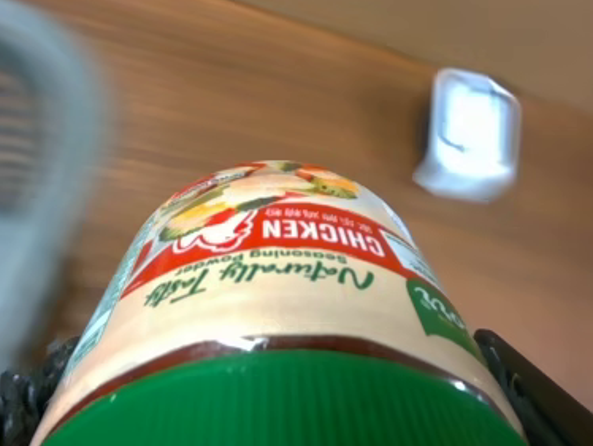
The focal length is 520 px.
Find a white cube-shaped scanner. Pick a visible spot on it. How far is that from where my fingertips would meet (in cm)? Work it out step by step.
Where the fingertips would meet: at (281, 362), depth ≈ 9.5 cm
White cube-shaped scanner: at (466, 170), depth ≈ 58.3 cm
Forward = object depth − fingertip depth = 58.3 − 9.5 = 48.8 cm
Right of the fingertips ≈ 20.5 cm
Down from the fingertips ≈ -4.5 cm
Distance = √(forward² + right² + down²) = √(48.8² + 20.5² + (-4.5)²) = 53.1 cm
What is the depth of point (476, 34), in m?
0.653
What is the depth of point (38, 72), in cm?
55.1
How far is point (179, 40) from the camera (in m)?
0.617
